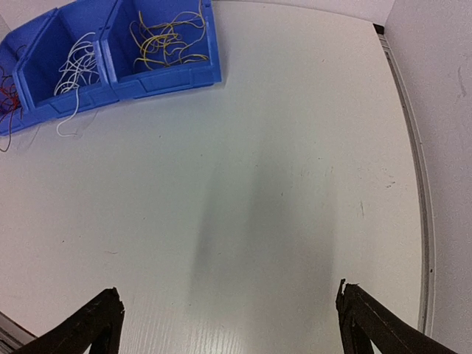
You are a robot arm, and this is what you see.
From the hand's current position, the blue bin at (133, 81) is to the left.
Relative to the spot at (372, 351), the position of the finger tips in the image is higher.
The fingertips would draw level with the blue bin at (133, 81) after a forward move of 10.9 in.
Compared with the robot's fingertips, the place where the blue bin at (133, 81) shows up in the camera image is higher.
